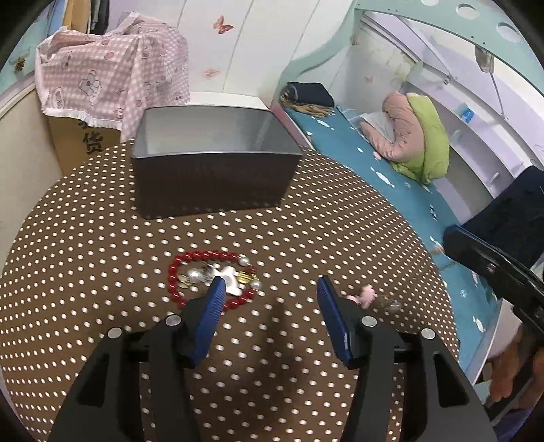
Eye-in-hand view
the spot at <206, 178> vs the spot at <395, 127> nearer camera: the spot at <206, 178>
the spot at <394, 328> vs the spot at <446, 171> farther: the spot at <446, 171>
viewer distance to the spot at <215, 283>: 107 mm
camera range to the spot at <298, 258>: 192 mm
